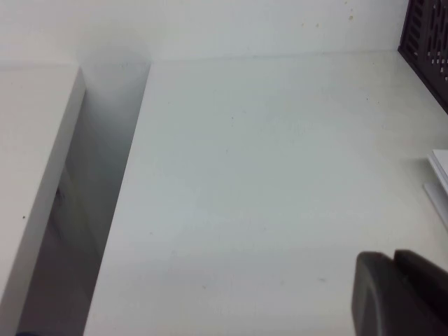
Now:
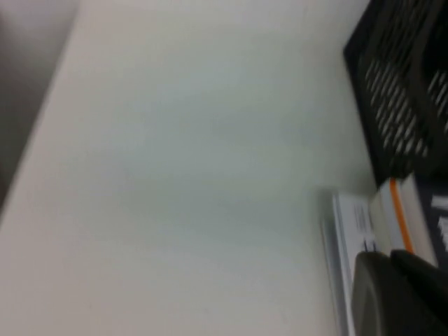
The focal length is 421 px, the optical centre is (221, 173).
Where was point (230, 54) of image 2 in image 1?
[291, 60]
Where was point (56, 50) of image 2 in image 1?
[133, 95]
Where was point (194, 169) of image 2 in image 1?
[278, 149]
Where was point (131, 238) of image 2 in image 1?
[229, 211]
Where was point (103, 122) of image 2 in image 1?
[184, 128]
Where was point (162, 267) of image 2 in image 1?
[265, 230]
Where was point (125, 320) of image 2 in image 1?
[238, 279]
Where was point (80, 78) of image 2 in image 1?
[157, 101]
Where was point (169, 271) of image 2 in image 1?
[272, 233]
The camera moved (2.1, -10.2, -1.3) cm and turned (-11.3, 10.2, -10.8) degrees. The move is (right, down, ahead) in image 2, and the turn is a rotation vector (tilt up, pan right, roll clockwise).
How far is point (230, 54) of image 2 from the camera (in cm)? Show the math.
In image 1: (291, 60)
Lens distortion: small
With the camera's turn undone = (291, 60) rotated by (11.3, -10.2, 10.8) degrees = (247, -23)
Disparity in y = -23 − 54 = -77 px
Pixels from centre = -23 − 173 = -196 px
Depth = (focal length × move down − pixels from centre × move ahead) / disparity = (421 × (-10.2) − (-196) × (-1.3)) / (-77) = (-4294.2 − 254.8) / (-77) = -4549 / (-77) = 59.1 cm
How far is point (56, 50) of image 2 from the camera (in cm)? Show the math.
In image 1: (133, 95)
Lens distortion: small
With the camera's turn undone = (133, 95) rotated by (11.3, -10.2, 10.8) degrees = (69, -27)
Disparity in y = -27 − 50 = -77 px
Pixels from centre = -27 − 173 = -200 px
Depth = (focal length × move down − pixels from centre × move ahead) / disparity = (421 × (-10.2) − (-200) × (-1.3)) / (-77) = (-4294.2 − 260) / (-77) = -4554.2 / (-77) = 59.1 cm
